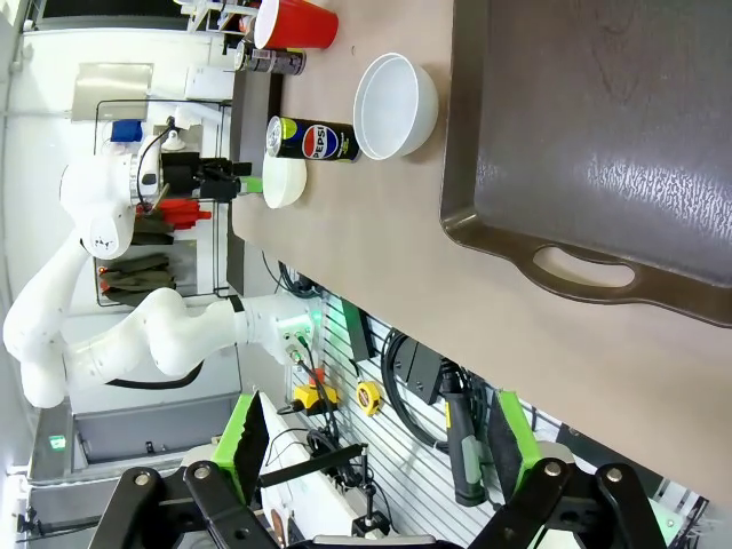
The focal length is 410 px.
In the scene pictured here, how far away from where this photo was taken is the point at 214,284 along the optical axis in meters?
4.496

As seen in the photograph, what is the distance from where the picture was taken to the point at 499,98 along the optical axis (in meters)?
0.328

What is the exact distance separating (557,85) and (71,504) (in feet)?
14.075

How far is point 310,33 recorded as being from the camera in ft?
1.764

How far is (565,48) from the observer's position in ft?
0.859

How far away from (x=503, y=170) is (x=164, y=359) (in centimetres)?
78.5

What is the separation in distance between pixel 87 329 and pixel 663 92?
4.817 meters

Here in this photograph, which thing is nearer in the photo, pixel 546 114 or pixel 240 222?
pixel 546 114

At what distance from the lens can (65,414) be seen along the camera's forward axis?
12.391ft

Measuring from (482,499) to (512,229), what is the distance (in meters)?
0.417

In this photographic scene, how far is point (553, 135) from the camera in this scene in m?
0.289

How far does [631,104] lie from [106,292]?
443.8cm

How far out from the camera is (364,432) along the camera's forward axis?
865mm

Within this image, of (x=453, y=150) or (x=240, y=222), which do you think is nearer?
(x=453, y=150)

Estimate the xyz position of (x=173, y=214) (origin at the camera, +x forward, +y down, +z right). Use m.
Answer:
(3.954, -0.718, -2.013)

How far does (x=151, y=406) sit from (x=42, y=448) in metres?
1.514

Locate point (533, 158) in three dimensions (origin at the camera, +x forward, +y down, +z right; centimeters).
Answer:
(30.9, -10.2, 13.5)

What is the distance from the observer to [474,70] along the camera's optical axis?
338 mm

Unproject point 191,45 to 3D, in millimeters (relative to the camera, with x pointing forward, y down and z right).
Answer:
(3614, -2524, -1858)

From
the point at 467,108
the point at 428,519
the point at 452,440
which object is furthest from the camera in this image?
the point at 428,519

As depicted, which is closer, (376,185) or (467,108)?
(467,108)

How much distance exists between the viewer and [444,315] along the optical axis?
16.63 inches

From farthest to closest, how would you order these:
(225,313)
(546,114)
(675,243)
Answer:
(225,313)
(546,114)
(675,243)
